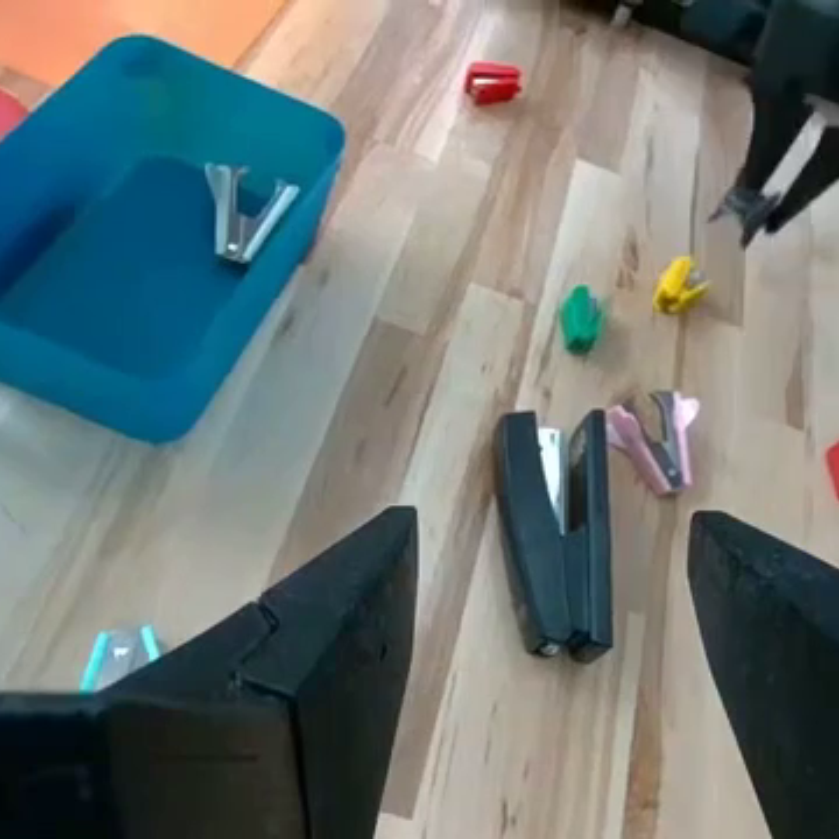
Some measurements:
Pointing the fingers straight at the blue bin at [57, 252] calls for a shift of 23 centimetres left and 1 centimetre up.
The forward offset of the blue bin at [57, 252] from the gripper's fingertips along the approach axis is 29 centimetres.
